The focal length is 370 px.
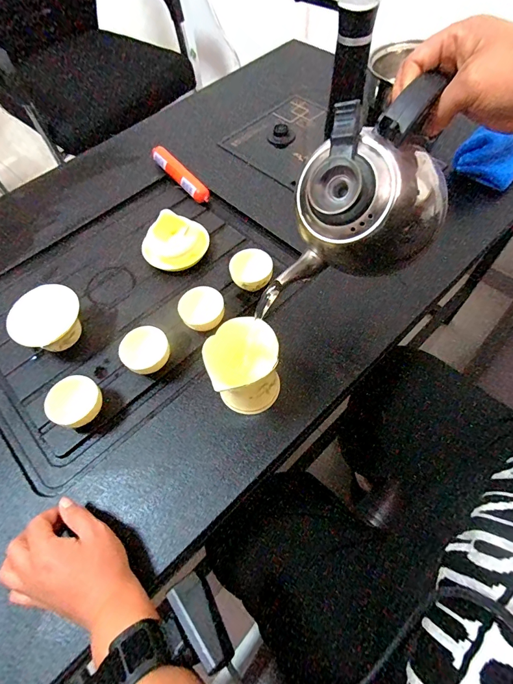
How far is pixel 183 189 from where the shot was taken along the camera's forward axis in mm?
653

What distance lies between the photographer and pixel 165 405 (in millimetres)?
458

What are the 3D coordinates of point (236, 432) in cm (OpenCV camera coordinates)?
(-2.4, 10.8, 43.6)

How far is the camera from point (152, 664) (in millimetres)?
274

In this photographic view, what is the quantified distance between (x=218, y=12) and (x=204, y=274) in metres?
1.089

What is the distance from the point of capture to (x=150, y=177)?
2.259 feet

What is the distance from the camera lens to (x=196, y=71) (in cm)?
133.6

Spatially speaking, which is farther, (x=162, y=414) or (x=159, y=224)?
(x=159, y=224)

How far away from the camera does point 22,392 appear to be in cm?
47.7

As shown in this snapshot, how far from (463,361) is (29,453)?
3.773 feet

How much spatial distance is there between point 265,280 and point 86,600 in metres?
0.393

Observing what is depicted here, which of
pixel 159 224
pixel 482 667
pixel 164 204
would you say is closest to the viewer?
pixel 482 667

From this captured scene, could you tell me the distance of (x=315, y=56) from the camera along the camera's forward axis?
2.850ft

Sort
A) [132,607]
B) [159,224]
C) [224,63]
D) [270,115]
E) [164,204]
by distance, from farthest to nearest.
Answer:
[224,63] → [270,115] → [164,204] → [159,224] → [132,607]

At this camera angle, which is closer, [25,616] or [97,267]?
[25,616]

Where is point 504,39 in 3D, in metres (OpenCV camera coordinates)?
(0.169, -0.206, 0.249)

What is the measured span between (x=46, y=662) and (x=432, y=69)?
0.605 m

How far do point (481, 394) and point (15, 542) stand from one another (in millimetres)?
618

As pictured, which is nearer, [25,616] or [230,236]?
[25,616]

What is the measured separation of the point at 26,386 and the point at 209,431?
25.3 cm

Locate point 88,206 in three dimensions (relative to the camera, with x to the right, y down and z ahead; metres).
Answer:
(-0.300, -0.242, 0.654)

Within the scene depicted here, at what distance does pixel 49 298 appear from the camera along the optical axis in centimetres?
47.5

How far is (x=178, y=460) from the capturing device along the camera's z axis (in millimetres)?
424
